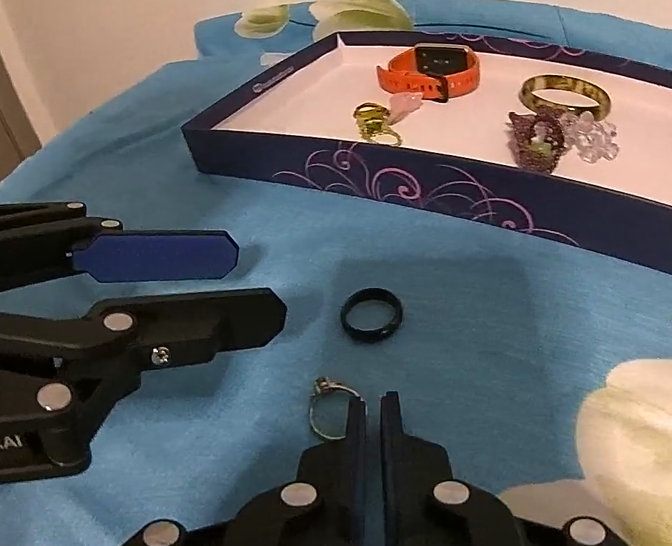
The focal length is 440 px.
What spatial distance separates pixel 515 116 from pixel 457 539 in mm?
216

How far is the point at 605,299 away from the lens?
13.8cm

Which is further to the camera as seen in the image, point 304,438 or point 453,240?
point 453,240

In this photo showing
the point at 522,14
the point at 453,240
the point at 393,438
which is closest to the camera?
the point at 393,438

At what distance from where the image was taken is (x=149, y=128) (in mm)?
337

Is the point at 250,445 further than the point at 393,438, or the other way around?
the point at 250,445

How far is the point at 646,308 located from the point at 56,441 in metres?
0.180

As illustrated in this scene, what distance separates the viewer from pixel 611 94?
24.5 cm

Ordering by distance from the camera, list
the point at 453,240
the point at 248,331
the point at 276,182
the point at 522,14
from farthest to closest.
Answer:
the point at 522,14 > the point at 276,182 > the point at 453,240 > the point at 248,331

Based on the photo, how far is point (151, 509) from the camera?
0.117 m

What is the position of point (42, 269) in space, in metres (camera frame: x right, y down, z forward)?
(-0.106, -0.003, 0.132)

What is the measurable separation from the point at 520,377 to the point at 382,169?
0.106m

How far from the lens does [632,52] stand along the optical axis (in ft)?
0.887

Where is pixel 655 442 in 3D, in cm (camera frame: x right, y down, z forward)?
(9.4, 4.9, 9.7)

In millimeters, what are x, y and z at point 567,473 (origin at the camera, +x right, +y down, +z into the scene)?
(64, 56, 101)

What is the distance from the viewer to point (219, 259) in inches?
6.28

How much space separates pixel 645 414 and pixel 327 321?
11.4 centimetres

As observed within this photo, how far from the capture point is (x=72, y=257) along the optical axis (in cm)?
13.2

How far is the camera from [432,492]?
0.246ft

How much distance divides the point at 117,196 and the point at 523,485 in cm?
28.1

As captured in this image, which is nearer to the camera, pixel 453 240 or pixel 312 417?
pixel 312 417

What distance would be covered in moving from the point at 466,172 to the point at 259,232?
98mm

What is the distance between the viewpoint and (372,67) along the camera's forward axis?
33.3cm
